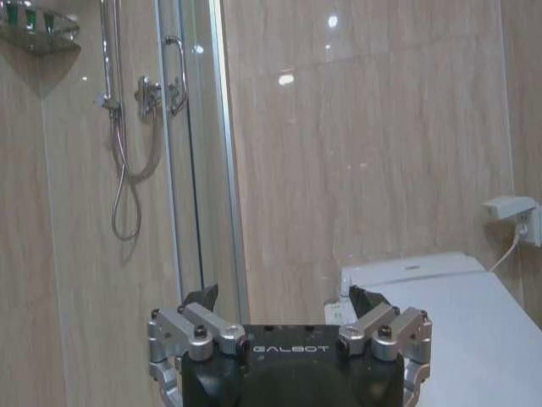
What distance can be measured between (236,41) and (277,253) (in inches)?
24.81

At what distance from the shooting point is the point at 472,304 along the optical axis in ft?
2.080

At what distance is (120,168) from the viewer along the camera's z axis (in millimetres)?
1047

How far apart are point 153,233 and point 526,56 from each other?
4.526 ft

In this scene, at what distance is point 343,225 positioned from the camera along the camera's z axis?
1017 mm

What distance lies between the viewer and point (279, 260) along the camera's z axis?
1.043 meters

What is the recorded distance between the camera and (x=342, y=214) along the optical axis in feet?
3.337

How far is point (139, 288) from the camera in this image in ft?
3.585

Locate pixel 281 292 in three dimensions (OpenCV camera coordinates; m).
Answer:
(0.032, 0.249, 1.045)

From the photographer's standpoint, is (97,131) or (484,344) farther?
(97,131)

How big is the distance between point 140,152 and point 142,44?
0.320 metres

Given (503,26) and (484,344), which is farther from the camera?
(503,26)

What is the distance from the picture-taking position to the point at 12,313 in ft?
3.268

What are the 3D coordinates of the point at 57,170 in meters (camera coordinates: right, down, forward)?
(-0.872, -0.108, 1.086)

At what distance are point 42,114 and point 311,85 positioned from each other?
1.077 meters

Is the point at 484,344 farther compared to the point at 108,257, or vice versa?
the point at 108,257

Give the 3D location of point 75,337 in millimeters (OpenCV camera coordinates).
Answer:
(-818, 405, 1114)

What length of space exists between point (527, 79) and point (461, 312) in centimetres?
67.2

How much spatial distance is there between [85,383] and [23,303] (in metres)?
0.335

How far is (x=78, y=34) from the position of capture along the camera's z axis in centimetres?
107.5

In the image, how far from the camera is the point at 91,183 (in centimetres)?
107.3
